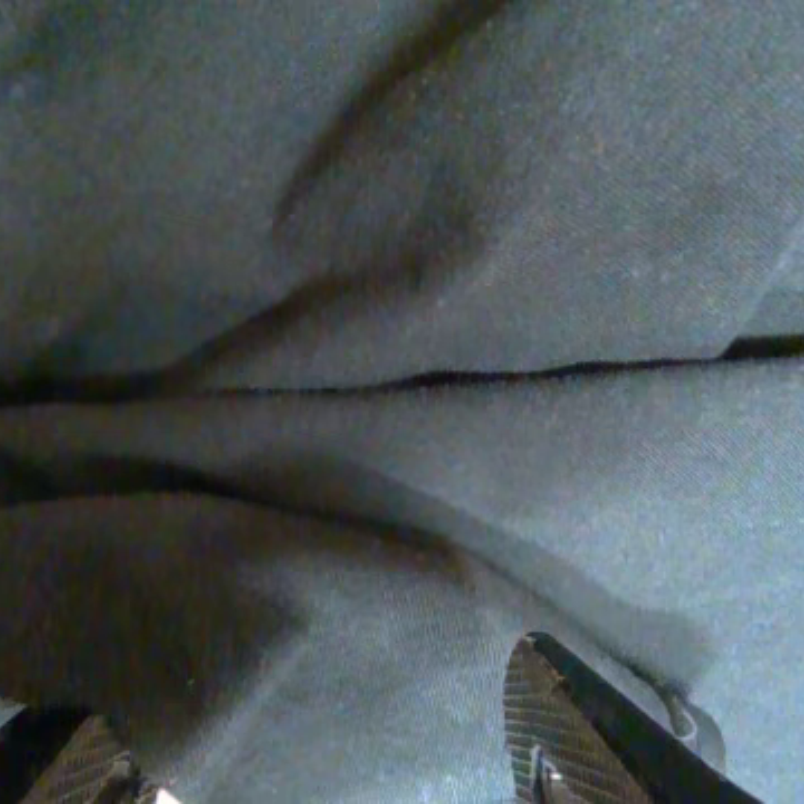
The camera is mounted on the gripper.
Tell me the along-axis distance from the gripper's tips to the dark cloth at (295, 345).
3.1 cm
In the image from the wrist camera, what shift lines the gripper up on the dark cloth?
0.7 cm to the left, 3.2 cm up
